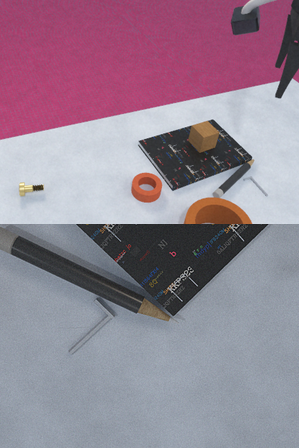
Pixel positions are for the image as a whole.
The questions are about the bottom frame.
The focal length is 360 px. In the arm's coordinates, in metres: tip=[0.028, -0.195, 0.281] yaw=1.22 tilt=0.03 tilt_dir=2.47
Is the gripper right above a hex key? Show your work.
Hex key: at (95, 328)
Going straight down, the gripper lands at: (157, 300)
Gap right in the image ≈ -0.050 m
Gap up in the image ≈ -0.021 m
Image right, in the arm's axes = (cos(yaw), sin(yaw)) = (cos(1.22), sin(1.22)) = (0.344, 0.939)
Image up, in the arm's axes = (-sin(yaw), cos(yaw)) = (-0.939, 0.344)
Move = gap right · image right + gap up · image up = -0.050 · (0.344, 0.939) + (-0.021) · (-0.939, 0.344) = (0.003, -0.054) m
Target = tip + move = (0.028, -0.195) + (0.003, -0.054) = (0.031, -0.249) m
Distance to move = √(0.003² + (-0.054)²) = 0.054 m
Lined up (within 0.02 m)? 0.054 ≥ 0.02, so no
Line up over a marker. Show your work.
Marker: at (75, 274)
Going straight down, the gripper lands at: (157, 300)
Gap right in the image ≈ -0.059 m
Gap up in the image ≈ 0.023 m
Image right, in the arm's axes = (cos(yaw), sin(yaw)) = (cos(1.22), sin(1.22)) = (0.344, 0.939)
Image up, in the arm's axes = (-sin(yaw), cos(yaw)) = (-0.939, 0.344)
Move = gap right · image right + gap up · image up = -0.059 · (0.344, 0.939) + 0.023 · (-0.939, 0.344) = (-0.042, -0.047) m
Target = tip + move = (0.028, -0.195) + (-0.042, -0.047) = (-0.014, -0.242) m
Distance to move = √((-0.042)² + (-0.047)²) = 0.063 m
Lined up before moving (within 0.02 m)? 0.063 ≥ 0.02, so no
